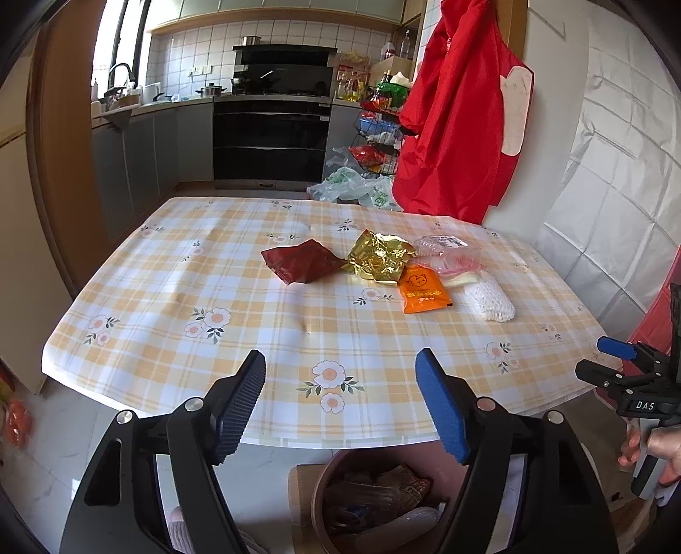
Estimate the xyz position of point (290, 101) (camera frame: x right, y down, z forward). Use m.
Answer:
(-0.343, -1.304, 1.529)

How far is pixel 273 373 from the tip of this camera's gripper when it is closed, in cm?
18.2

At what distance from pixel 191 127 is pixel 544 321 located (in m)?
2.29

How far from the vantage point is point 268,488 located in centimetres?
50.9

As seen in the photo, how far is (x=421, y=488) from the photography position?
343 mm

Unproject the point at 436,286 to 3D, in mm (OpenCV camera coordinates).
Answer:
(163, 5, 414)

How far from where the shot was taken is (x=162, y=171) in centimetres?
145.1

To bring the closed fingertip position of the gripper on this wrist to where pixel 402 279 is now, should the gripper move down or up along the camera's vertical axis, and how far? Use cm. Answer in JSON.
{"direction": "up", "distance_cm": 4.1}

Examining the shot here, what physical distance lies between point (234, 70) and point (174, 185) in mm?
1170

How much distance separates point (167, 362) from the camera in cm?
26.0

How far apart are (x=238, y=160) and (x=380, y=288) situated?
1868 mm

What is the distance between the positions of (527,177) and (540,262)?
27.8 centimetres

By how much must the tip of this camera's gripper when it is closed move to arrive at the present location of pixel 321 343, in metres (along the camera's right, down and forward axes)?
(-0.022, 0.041, 0.197)

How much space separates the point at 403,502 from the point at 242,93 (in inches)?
92.51

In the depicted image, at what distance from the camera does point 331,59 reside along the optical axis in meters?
1.66

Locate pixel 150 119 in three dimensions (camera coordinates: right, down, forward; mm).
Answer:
(-1196, -1036, 1091)

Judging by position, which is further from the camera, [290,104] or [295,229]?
[290,104]

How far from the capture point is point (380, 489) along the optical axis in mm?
346

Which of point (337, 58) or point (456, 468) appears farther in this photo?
point (337, 58)

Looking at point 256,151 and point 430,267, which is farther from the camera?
point 256,151

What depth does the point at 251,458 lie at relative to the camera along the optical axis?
0.56m

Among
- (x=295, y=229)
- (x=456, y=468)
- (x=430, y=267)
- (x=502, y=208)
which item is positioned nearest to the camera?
(x=456, y=468)

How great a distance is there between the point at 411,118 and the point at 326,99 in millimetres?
1226

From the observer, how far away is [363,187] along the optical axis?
1.24 m

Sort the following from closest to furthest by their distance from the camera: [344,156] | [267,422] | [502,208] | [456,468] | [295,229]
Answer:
[267,422] → [456,468] → [295,229] → [502,208] → [344,156]

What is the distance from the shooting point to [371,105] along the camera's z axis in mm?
1176

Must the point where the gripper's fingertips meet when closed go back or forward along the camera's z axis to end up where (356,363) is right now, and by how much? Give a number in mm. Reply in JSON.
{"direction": "forward", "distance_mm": 180}
